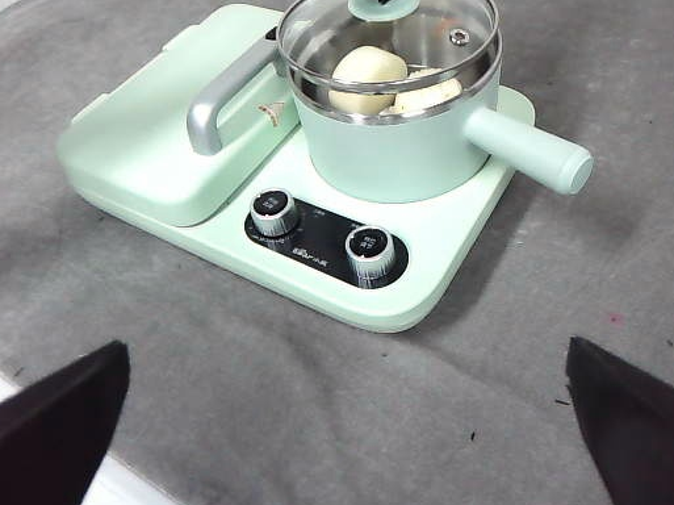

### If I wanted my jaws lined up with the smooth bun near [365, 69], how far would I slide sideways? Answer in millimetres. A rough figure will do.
13 mm to the right, roughly.

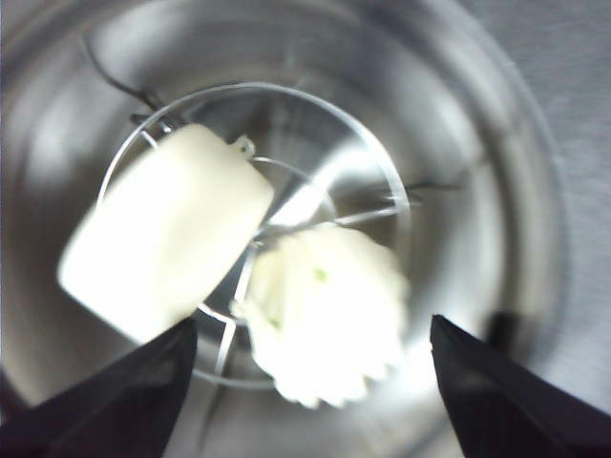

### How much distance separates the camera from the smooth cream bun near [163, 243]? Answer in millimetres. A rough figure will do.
122 mm.

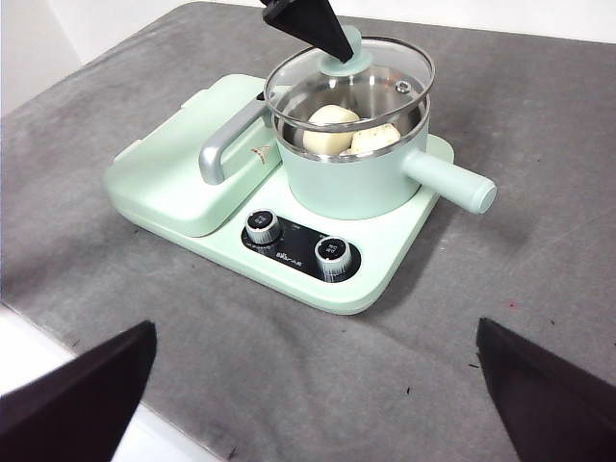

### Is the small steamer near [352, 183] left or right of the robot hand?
Confirmed: right.

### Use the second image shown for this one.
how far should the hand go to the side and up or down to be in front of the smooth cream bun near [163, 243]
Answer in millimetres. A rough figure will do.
43 mm to the left and 24 mm up, roughly.

